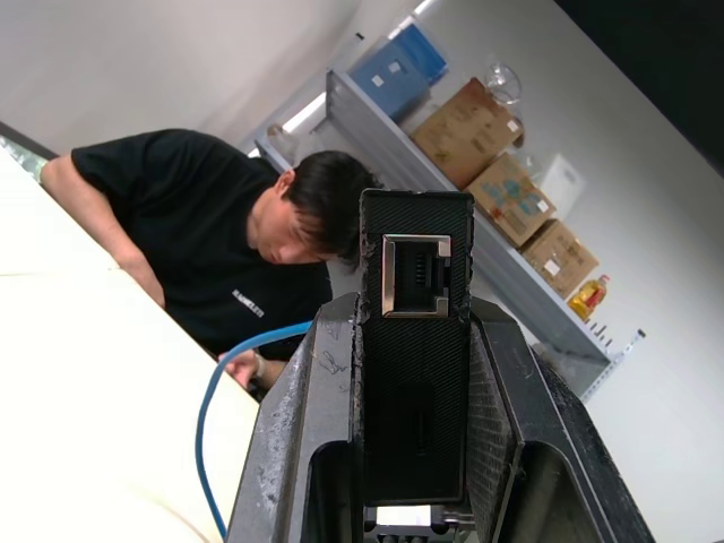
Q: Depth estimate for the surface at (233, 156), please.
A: Looks like 87.5 centimetres.
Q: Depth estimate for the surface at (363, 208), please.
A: Looks like 8.8 centimetres.
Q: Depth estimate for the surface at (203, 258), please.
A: Looks like 86.9 centimetres.
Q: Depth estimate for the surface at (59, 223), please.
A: Looks like 51.8 centimetres.
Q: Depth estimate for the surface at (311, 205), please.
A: Looks like 75.9 centimetres.
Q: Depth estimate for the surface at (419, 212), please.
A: Looks like 8.7 centimetres.
